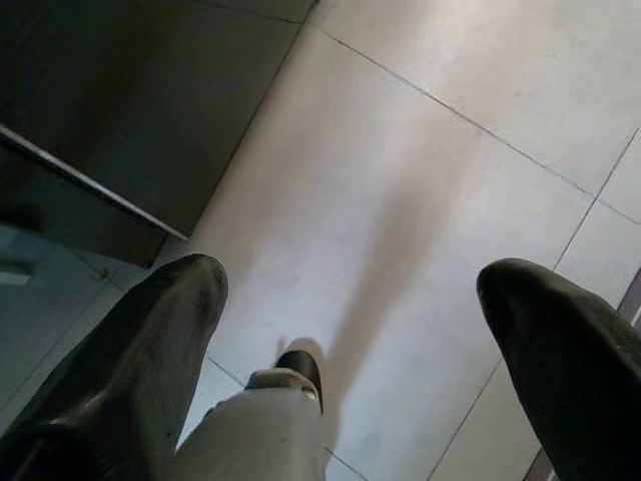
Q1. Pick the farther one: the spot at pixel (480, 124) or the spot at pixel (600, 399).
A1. Depth comparison of the spot at pixel (480, 124) and the spot at pixel (600, 399): the farther is the spot at pixel (480, 124).

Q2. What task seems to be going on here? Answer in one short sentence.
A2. The gripper seems to be moving above a tiled floor, with no clear task visible yet.

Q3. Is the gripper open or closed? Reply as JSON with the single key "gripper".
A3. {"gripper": "open"}

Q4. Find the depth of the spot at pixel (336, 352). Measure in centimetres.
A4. The depth of the spot at pixel (336, 352) is 62.0 cm.

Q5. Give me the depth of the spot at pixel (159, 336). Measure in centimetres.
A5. Looking through the camera, the spot at pixel (159, 336) is about 6.7 cm away.

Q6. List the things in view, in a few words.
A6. two black gripper fingers, pale floor tiles, a dark panel, a whitish rounded object with a black tip

